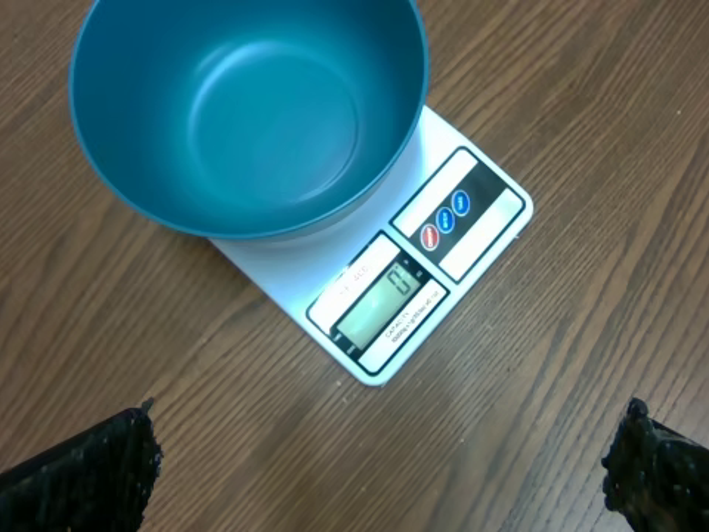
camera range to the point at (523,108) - 317 mm
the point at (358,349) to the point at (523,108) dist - 195 mm
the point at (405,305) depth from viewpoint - 281 mm
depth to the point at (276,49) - 295 mm
